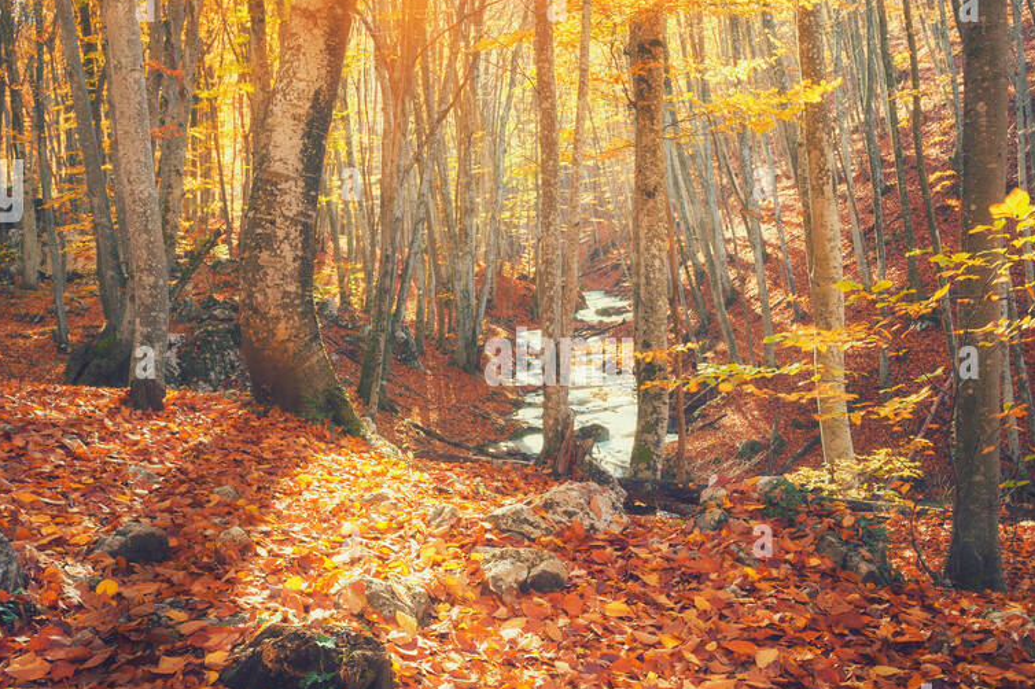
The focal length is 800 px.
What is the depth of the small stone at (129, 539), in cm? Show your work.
Edges: (97, 543), (170, 552)
Real size ~ 34.0 cm
Size in pixels = sqrt((170 - 97)**2 + (552 - 543)**2) = 74 px
Distance from the camera = focal length * real size / size in pixels = 800 * 34.0 / 74 = 367.6 cm
